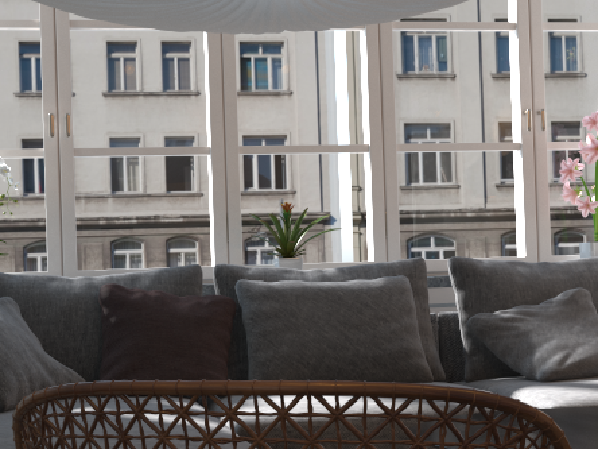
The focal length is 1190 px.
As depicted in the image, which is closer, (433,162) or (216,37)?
(216,37)

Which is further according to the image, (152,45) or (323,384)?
(152,45)

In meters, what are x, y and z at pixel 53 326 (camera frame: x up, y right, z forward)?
(-0.36, -0.86, 4.13)

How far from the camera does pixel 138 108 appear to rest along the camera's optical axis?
60.1 meters

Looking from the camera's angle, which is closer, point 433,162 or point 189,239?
point 433,162

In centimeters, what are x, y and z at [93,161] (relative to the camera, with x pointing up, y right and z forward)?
(321, -1043, 6027)

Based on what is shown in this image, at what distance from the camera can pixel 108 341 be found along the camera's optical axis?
13.4ft

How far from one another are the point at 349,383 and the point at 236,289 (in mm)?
3145

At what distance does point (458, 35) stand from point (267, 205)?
12334 millimetres

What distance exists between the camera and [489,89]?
54.7 meters

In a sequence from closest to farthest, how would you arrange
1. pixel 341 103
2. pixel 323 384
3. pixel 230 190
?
pixel 323 384
pixel 230 190
pixel 341 103

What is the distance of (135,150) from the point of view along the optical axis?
4948mm

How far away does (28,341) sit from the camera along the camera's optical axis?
155 inches

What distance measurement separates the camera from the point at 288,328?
4.17 metres

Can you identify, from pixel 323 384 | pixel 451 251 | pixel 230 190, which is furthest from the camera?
pixel 451 251

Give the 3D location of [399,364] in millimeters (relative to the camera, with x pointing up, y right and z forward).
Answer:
(-493, 352, 4186)

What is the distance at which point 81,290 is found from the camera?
4242mm

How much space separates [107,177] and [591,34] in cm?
2440

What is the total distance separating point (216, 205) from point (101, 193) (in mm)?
56021

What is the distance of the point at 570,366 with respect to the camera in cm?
410

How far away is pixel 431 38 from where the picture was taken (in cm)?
5545

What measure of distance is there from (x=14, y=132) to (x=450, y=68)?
73.3ft

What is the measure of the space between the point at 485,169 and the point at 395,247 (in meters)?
50.1
